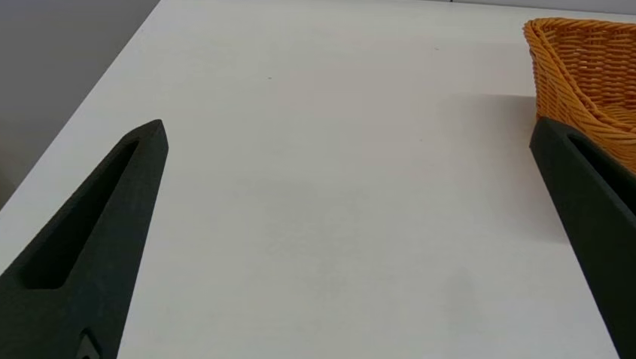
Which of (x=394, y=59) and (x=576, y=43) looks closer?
(x=576, y=43)

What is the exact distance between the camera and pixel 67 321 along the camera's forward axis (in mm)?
71

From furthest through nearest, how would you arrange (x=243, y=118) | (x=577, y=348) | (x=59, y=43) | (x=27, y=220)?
(x=59, y=43) > (x=243, y=118) > (x=27, y=220) > (x=577, y=348)

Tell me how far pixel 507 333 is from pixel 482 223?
3.77 inches

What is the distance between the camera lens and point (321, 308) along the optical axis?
1.047 feet

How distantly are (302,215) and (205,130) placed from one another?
13.6 centimetres

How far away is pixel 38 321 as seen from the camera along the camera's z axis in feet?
0.227

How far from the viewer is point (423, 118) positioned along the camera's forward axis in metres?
0.489

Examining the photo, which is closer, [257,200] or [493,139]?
[257,200]

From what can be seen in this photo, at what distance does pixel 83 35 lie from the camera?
767mm

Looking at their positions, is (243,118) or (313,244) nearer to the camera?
(313,244)

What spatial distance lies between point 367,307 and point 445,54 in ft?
1.257

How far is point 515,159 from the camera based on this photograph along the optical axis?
451 mm

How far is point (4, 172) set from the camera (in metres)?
0.988

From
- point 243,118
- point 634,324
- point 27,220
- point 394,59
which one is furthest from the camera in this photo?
point 394,59

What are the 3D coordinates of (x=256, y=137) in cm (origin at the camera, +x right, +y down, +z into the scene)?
(-5.7, -3.9, 44.7)

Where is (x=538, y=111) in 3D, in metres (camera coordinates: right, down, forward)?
(0.214, -0.065, 0.465)

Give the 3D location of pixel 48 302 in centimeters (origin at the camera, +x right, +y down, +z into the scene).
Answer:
(-4.0, 1.8, 7.2)

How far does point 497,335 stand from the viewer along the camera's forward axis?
1.027 feet

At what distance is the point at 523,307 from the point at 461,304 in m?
0.043

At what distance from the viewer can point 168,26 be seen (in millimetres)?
596

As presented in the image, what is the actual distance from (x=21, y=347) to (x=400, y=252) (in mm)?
311

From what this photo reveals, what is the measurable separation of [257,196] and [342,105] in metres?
0.155
